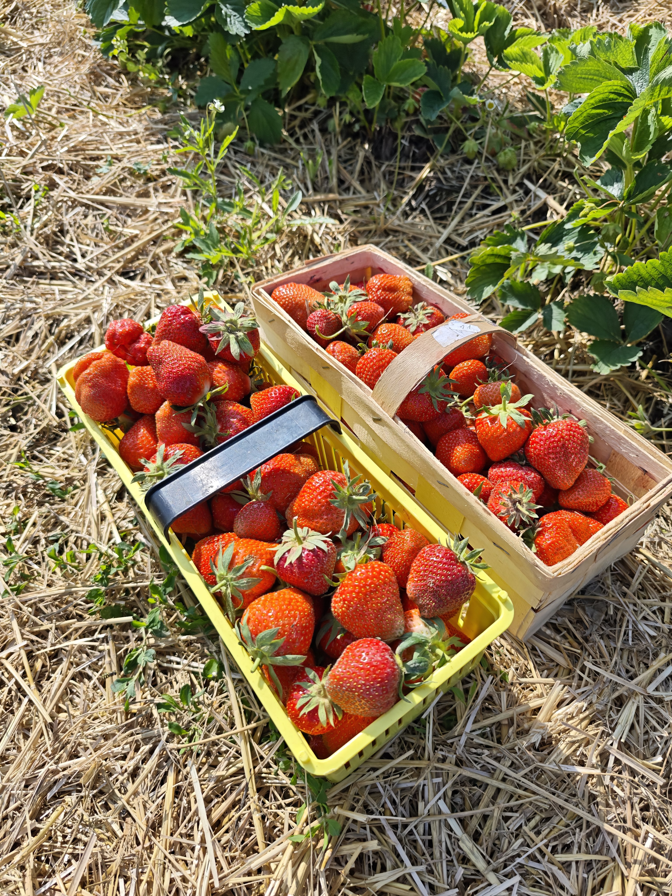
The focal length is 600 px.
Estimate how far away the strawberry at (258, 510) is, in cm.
44.6
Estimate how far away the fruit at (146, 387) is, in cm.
47.0
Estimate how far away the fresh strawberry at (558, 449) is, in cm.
43.1
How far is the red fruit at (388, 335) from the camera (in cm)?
58.8
